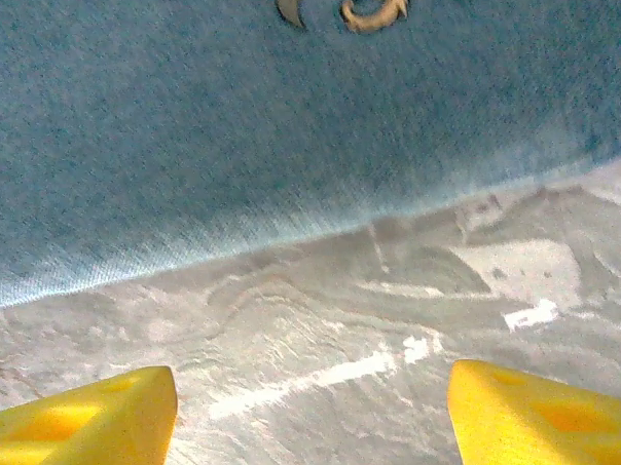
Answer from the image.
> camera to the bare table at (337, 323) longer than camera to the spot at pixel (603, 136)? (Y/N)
Y
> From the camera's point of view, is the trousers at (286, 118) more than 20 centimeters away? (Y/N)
N
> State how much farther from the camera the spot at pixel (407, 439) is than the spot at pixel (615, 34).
3.6 centimeters
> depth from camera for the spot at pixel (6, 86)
13.6 centimeters
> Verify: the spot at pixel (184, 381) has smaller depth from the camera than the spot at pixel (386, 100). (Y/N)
N
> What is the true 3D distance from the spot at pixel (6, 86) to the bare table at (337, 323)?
13.9 centimeters
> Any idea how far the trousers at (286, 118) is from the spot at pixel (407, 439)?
11.2 centimeters
